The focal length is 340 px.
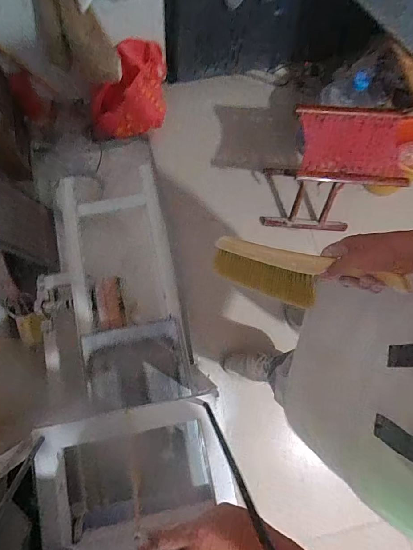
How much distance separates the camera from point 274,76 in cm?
169.7

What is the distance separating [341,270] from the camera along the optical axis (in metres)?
0.56

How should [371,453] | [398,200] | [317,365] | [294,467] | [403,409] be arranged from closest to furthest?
[403,409] < [371,453] < [317,365] < [294,467] < [398,200]

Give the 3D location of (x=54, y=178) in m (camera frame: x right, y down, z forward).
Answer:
(-0.651, -0.414, 1.376)

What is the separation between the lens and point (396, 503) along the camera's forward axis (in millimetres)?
504

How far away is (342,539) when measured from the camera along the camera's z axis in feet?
3.81

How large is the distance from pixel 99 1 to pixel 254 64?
905 mm

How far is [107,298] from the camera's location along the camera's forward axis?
1.04 metres

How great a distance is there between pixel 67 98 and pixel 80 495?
1.44 m

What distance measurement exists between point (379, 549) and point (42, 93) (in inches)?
79.76

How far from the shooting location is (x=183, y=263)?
1.39 metres

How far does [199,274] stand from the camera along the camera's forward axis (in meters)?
1.41

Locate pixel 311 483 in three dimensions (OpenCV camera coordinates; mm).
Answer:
(354, 720, 1228)

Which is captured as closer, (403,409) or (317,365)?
(403,409)

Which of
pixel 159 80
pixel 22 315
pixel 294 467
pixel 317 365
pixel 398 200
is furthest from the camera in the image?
pixel 398 200

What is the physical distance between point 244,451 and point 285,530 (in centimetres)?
25.2

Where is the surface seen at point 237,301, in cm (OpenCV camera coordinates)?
(11.9, 10.4, 138.1)

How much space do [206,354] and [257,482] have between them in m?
0.46

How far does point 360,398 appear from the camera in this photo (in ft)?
1.84

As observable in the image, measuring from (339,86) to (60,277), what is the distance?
128.1cm

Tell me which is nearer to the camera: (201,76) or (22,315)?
(22,315)

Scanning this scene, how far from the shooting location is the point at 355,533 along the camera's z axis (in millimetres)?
1171

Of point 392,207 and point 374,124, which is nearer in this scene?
point 374,124
